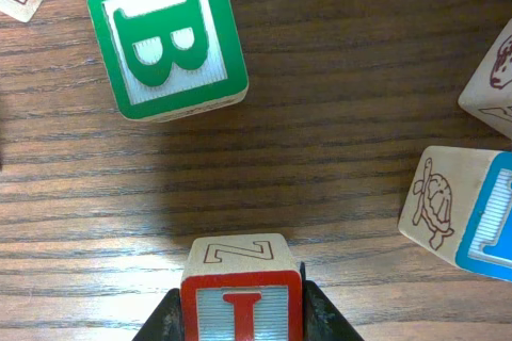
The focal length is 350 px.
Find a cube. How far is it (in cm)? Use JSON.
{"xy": [168, 38], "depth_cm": 7.5}
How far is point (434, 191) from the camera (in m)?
0.097
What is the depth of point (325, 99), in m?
0.107
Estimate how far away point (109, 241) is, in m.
0.114
